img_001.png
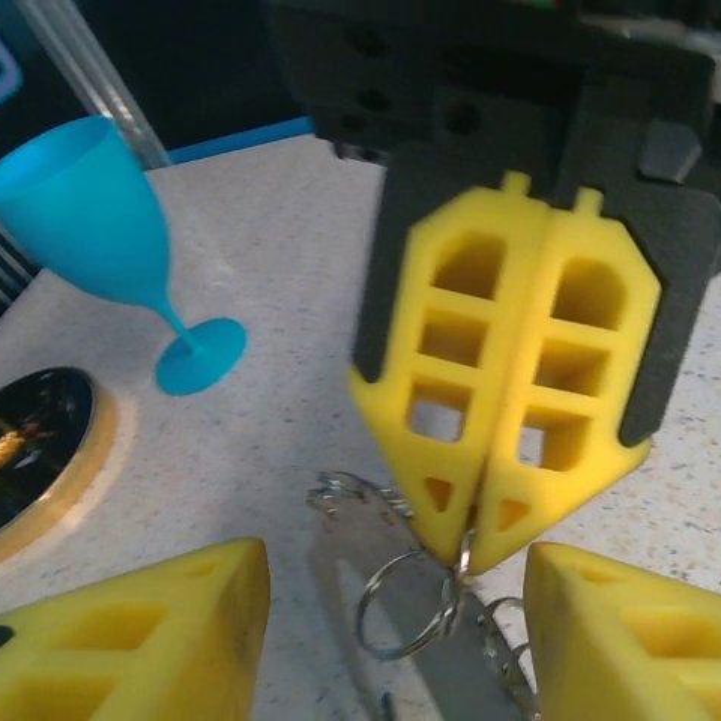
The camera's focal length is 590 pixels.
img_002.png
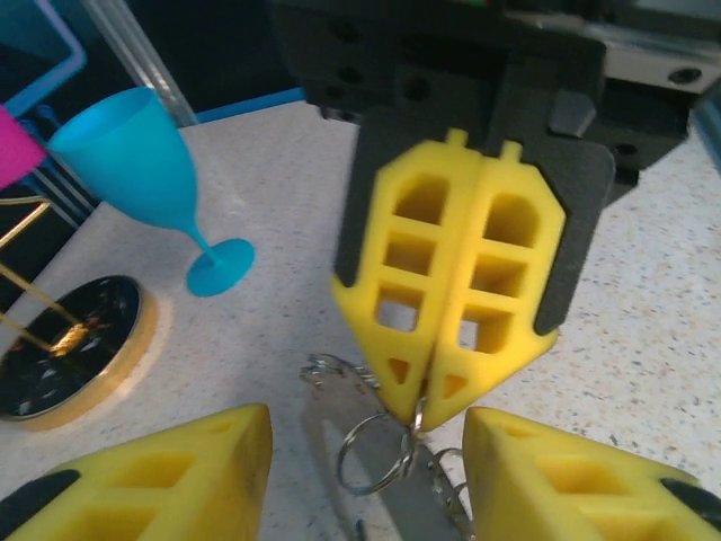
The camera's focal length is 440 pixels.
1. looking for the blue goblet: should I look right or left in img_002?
left
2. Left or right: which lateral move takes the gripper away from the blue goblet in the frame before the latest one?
right
